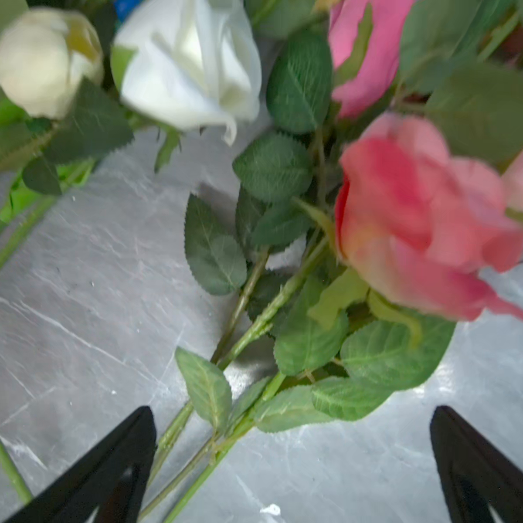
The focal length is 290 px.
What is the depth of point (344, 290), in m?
0.118
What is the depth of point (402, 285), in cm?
9.2
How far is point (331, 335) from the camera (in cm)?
13.3
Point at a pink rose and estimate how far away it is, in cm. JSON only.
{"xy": [425, 227], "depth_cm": 8.4}
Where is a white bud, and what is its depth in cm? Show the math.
Location: (47, 49)
Opposite edges: (7, 97), (89, 22)
Size in pixels = √((89 - 7)² + (97 - 22)²) = 111 px
Physical size ≈ 4.7 cm
Distance from the camera = focal length · physical size / size in pixels = 290 · 4.7 / 111 = 12.3 cm
